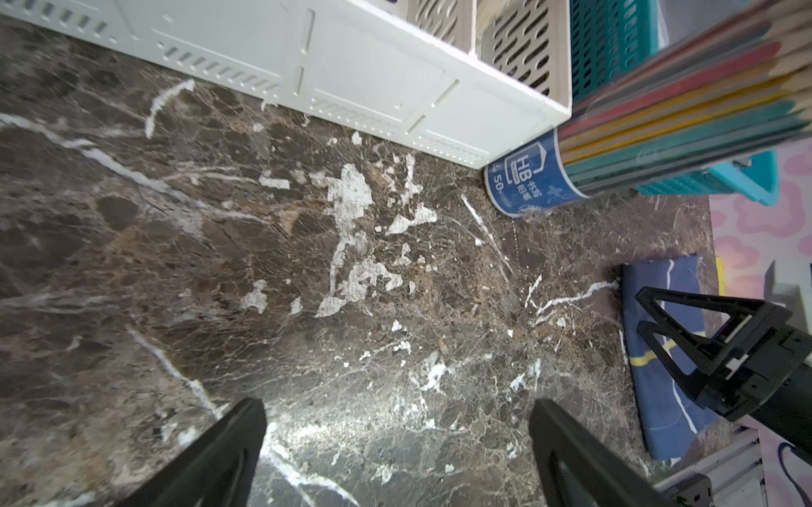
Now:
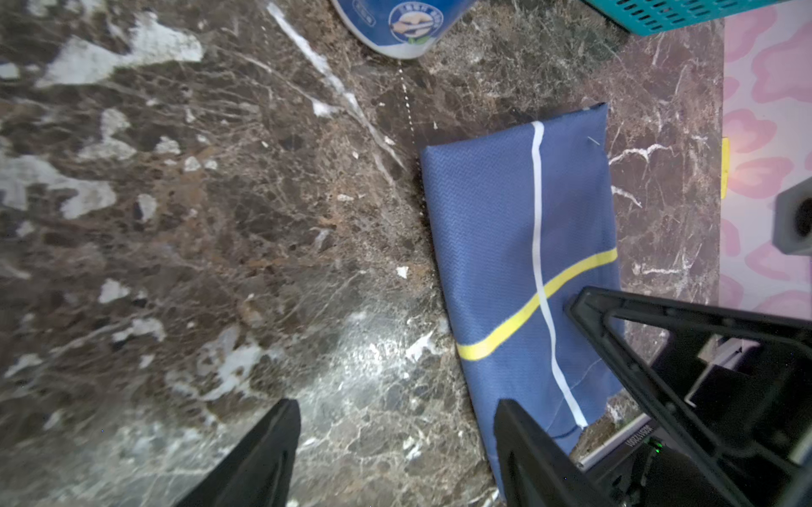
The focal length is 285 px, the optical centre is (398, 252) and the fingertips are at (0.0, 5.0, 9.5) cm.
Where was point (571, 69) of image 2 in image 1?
[602, 215]
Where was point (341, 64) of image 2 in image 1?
[487, 219]
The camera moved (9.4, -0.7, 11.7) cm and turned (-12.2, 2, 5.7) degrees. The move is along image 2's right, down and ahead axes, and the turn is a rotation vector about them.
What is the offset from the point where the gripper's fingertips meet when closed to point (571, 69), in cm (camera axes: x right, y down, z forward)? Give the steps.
In image 1: (602, 215)
Lens distortion: small, but non-square pixels can throw off triangulation
Estimated depth: about 22.0 cm
Right of the camera: about 13.5 cm
Down from the camera: about -13.3 cm
Offset = (right, down, depth) - fingertips = (13.5, -13.3, 22.0) - (0.0, 5.0, 9.5) = (13.5, -18.3, 12.5) cm
Is that point where the fingertips would close? no
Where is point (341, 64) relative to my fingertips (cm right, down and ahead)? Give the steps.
In image 1: (487, 219)
Lens distortion: small
With the camera's turn undone = (487, 219) rotated by (12.2, -2, -5.7) degrees = (474, 147)
Shift in x = 474 - 341 = 133 px
Pixels from centre = 474 - 398 = 76 px
Depth = (focal length * move right - pixels from centre * move ahead) / shift = (285 * 9.4 - 76 * 11.7) / 133 = (2679 - 889.2) / 133 = 1789.8 / 133 = 13.5 cm
Right of the camera: about -2.7 cm
Down from the camera: about -8.4 cm
Offset = (right, down, depth) - fingertips = (-2.7, -8.4, 13.5) - (0.0, 5.0, 9.5) = (-2.7, -13.4, 4.0) cm
Is that point where the fingertips would close? no
